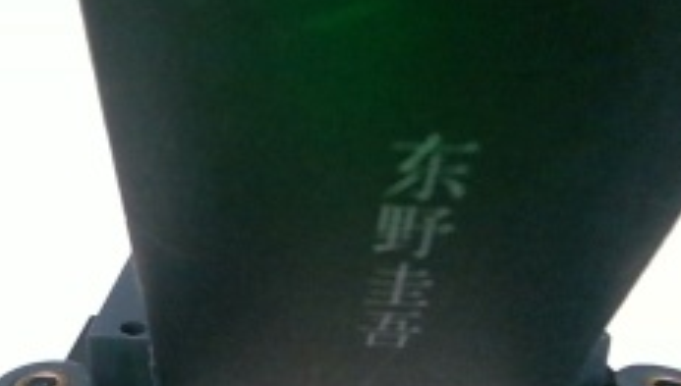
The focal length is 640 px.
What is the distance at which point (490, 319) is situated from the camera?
5.3cm

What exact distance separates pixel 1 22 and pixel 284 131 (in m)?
0.40

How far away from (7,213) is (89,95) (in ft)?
0.30

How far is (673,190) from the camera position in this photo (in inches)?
1.89

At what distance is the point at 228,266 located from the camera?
5.0 centimetres

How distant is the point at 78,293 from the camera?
0.24 m

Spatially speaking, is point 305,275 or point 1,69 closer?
point 305,275

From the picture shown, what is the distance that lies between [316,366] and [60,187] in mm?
255

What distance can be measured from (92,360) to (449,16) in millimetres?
60

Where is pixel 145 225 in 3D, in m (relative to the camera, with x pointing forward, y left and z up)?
(0.051, 0.016, -0.003)

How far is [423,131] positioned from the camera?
4.1 centimetres

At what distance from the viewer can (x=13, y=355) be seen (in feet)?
0.69

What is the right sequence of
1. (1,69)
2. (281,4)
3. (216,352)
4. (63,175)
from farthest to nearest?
1. (1,69)
2. (63,175)
3. (216,352)
4. (281,4)

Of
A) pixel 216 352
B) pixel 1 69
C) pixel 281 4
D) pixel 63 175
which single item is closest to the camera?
pixel 281 4

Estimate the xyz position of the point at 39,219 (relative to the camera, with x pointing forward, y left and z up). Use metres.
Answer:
(0.261, 0.129, -0.011)

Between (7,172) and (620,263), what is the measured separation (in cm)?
28.6

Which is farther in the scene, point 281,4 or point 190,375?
point 190,375

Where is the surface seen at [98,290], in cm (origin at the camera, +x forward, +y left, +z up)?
(23.9, 9.4, -3.8)

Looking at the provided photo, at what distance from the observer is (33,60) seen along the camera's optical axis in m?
0.35

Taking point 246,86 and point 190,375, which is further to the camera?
point 190,375

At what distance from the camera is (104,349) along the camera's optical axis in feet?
0.24

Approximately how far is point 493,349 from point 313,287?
0.056ft

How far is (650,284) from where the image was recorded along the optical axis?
0.28 meters
